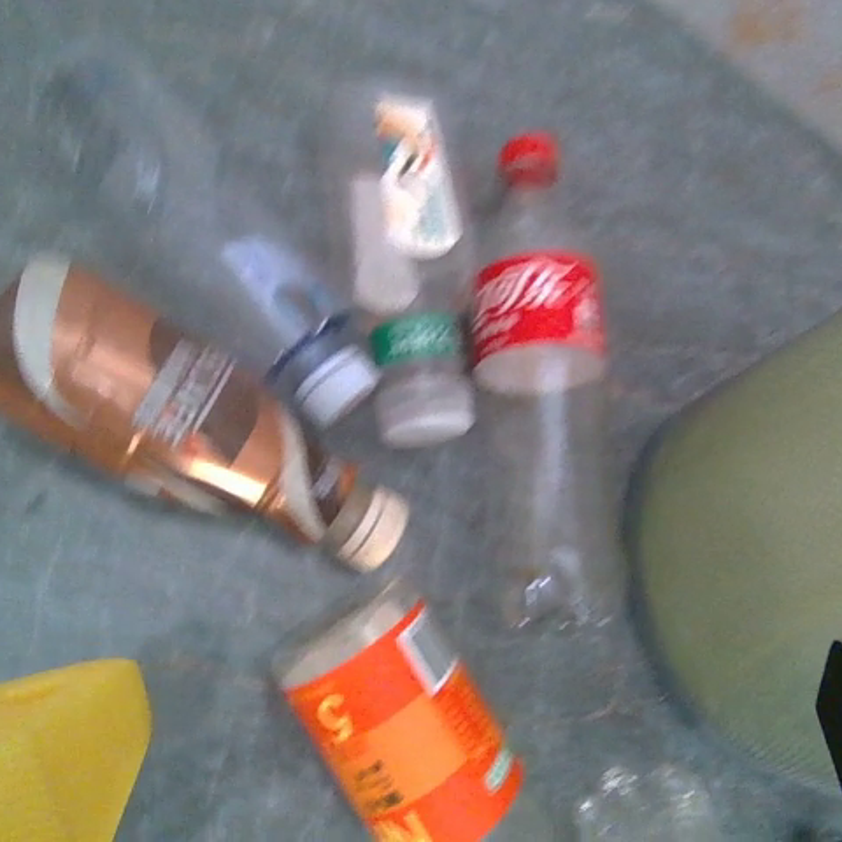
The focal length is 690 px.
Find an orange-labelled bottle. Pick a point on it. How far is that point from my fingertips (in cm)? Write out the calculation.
Where the fingertips would meet: at (480, 678), depth ~ 9.4 cm
Orange-labelled bottle: at (402, 720), depth ~ 23.0 cm
Ahead = object depth - fingertip depth = 23.0 - 9.4 = 13.6 cm
Right of the fingertips ~ -2.4 cm
Down from the fingertips ~ 6.5 cm
Distance = sqrt(ahead**2 + right**2 + down**2) = sqrt(13.6**2 + (-2.4)**2 + 6.5**2) = 15.3 cm
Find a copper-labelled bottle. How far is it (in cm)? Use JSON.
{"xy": [165, 413], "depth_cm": 23.5}
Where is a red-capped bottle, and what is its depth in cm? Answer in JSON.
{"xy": [537, 334], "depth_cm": 30.3}
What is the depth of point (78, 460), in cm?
27.1
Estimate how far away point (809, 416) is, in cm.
24.8
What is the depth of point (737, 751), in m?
0.320
